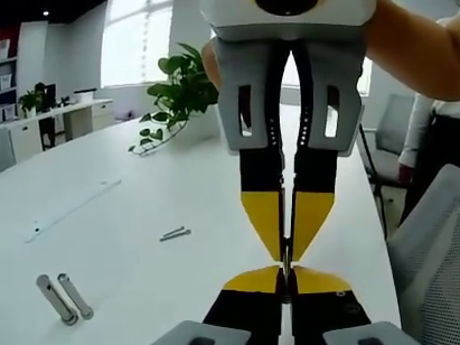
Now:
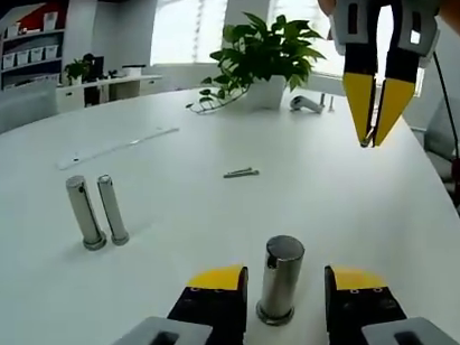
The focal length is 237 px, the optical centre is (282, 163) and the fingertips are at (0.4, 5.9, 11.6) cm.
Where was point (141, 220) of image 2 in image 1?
[100, 293]
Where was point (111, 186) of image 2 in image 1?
[69, 281]
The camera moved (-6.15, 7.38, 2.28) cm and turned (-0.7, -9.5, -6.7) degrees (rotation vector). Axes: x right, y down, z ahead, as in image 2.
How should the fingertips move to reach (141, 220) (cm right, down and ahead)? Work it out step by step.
Match in image 1: (100, 293)
Lens distortion: too large to triangulate
Depth ~ 20.6 cm
Right of the camera ~ -14.4 cm
Down from the camera ~ 5.8 cm
Offset = (right, down, depth) - fingertips = (-14.4, 5.8, 20.6) - (0.4, 5.9, 11.6) = (-14.8, -0.1, 9.0) cm
Between the fingers? no
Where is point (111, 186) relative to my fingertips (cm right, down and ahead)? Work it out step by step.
Match in image 1: (69, 281)
Lens distortion: too large to triangulate
Depth ~ 15.3 cm
Right of the camera ~ -13.7 cm
Down from the camera ~ 1.8 cm
Offset = (right, down, depth) - fingertips = (-13.7, 1.8, 15.3) - (0.4, 5.9, 11.6) = (-14.1, -4.1, 3.7) cm
Between the fingers? no
